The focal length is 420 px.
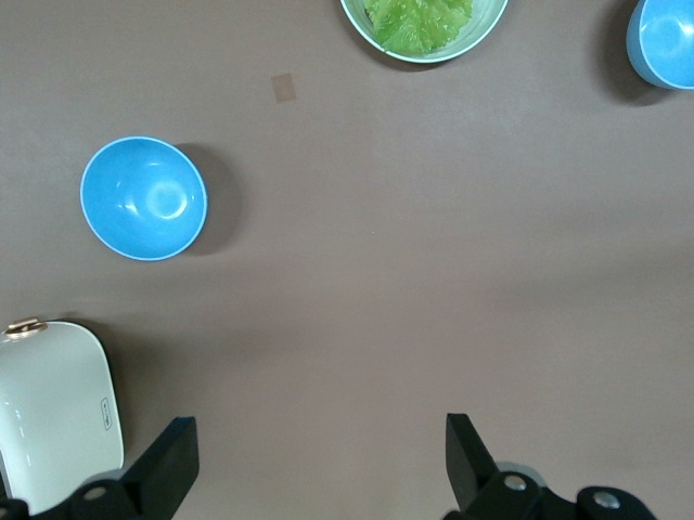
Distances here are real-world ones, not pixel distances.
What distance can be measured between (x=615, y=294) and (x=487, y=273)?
0.181 meters

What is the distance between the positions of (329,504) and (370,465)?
8.6 cm

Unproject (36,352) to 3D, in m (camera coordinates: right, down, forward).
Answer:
(-0.333, 0.093, 0.442)

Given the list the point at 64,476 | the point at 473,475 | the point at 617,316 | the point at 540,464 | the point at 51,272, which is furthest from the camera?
the point at 540,464

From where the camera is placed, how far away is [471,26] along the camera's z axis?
47.0 centimetres

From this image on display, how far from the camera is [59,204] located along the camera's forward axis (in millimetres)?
505

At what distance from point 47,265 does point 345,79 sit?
0.432m

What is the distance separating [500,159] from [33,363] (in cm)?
56.9

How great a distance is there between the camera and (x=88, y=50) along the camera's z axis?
473mm

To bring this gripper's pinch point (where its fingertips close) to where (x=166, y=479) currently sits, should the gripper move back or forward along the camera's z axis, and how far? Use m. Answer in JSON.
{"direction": "back", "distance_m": 0.040}

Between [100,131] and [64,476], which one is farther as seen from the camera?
[100,131]

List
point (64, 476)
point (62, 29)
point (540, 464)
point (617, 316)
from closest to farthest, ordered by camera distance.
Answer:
point (64, 476)
point (62, 29)
point (617, 316)
point (540, 464)

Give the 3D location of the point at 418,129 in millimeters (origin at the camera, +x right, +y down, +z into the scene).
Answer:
(82, -164, 507)

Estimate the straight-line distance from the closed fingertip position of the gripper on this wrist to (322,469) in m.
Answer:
0.487

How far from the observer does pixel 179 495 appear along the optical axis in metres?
0.135

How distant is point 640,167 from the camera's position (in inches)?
20.84

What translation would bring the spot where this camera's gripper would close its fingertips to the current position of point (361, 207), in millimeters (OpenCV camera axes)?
(24, -133, 358)

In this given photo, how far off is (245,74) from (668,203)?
0.556 metres

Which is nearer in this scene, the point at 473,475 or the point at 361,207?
the point at 473,475

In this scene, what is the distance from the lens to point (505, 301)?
55.6 centimetres

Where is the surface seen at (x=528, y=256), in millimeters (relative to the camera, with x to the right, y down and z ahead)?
(232, -11, 545)

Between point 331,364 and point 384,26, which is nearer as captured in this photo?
point 384,26

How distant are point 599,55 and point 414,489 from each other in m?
0.623

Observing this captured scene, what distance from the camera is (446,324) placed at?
1.832 feet

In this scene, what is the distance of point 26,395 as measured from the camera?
1.318 ft

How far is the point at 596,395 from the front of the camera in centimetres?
59.1

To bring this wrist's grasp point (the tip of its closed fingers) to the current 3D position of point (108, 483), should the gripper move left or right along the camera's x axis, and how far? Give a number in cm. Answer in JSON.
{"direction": "left", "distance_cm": 5.2}
